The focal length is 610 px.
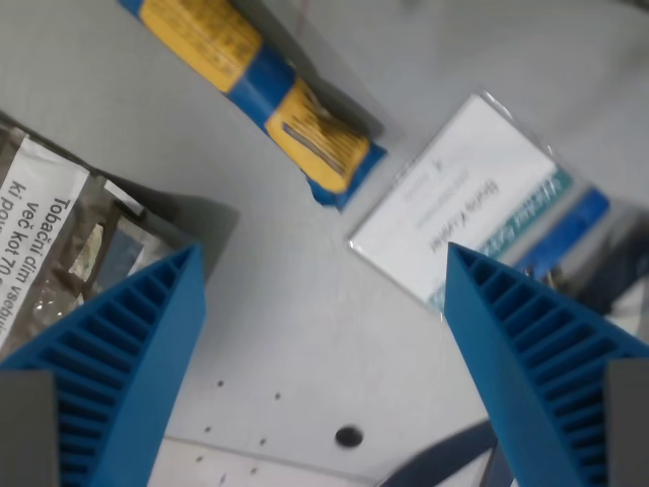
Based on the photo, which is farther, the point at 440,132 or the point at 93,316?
the point at 440,132

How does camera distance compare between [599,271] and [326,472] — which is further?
[326,472]

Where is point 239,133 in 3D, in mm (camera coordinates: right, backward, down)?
(-45, -315, -60)

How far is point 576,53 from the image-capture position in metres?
0.300

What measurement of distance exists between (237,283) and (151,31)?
0.455 ft

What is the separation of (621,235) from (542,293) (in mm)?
253

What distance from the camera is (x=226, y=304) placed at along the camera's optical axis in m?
0.355

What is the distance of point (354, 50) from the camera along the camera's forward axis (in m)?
0.299

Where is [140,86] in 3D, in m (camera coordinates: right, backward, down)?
(-0.093, -0.305, -0.081)

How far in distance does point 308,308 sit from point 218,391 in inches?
3.16

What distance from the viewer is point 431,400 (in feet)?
1.256

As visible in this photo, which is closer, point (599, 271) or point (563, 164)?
point (563, 164)

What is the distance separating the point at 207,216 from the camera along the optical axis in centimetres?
33.3

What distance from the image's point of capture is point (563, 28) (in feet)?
0.971

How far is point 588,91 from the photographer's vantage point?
0.308 meters

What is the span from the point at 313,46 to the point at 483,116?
92 mm

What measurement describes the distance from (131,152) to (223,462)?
0.683 feet

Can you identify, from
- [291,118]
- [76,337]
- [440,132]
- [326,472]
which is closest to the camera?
[76,337]

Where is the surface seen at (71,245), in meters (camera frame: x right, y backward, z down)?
(-0.138, -0.334, -0.003)

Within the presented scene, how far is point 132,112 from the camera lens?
31.0 cm

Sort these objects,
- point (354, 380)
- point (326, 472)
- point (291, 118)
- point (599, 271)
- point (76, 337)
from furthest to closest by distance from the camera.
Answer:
point (326, 472)
point (354, 380)
point (599, 271)
point (291, 118)
point (76, 337)

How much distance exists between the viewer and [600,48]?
300mm

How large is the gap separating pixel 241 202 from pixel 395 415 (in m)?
0.168
